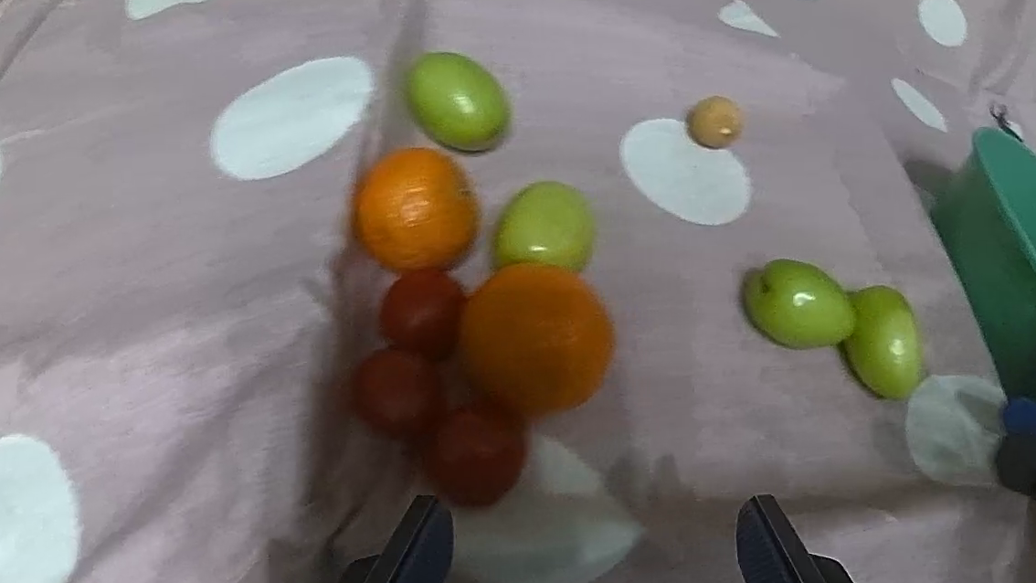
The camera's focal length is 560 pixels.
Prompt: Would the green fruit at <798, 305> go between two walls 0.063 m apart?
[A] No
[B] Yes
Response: B

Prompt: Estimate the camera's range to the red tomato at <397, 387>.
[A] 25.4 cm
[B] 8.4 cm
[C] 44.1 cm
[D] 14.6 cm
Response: D

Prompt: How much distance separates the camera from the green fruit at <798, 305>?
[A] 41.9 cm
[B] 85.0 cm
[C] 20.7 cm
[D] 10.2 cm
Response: C

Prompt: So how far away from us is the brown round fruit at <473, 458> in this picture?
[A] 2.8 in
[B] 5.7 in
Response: B

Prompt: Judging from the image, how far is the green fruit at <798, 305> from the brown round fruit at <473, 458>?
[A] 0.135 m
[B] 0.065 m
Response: A

